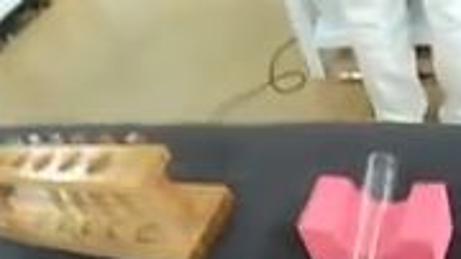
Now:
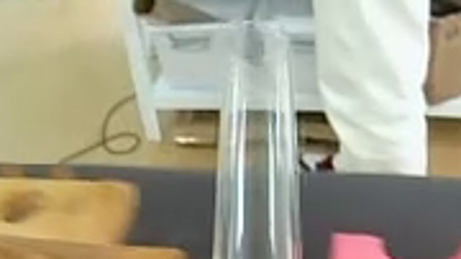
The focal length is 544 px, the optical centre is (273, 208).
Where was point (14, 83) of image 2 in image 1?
[186, 30]
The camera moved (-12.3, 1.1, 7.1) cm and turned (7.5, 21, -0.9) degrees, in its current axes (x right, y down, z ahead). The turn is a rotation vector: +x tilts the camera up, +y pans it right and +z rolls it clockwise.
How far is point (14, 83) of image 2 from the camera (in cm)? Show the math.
Match in image 1: (186, 30)
Lens distortion: too large to triangulate
Estimated depth ≈ 217.5 cm
